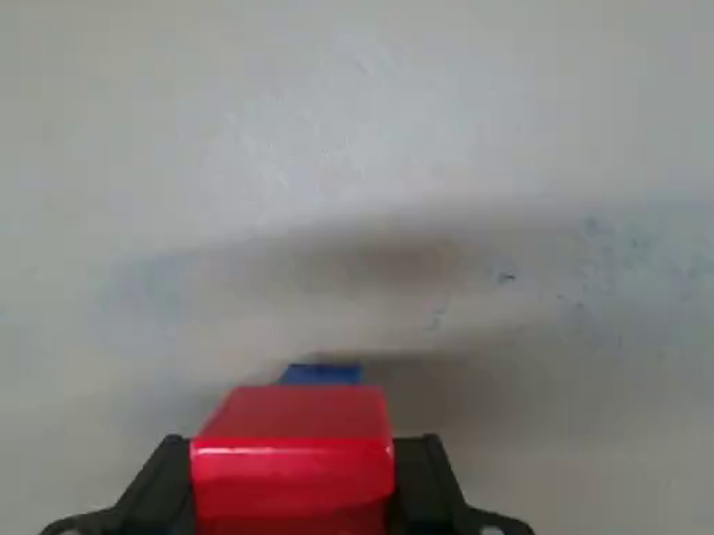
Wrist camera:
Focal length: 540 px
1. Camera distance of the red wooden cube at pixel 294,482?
About 119 mm
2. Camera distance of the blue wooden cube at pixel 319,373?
About 220 mm
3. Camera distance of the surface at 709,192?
About 220 mm
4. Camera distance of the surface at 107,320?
About 233 mm
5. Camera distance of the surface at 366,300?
About 228 mm
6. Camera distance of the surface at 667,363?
About 227 mm
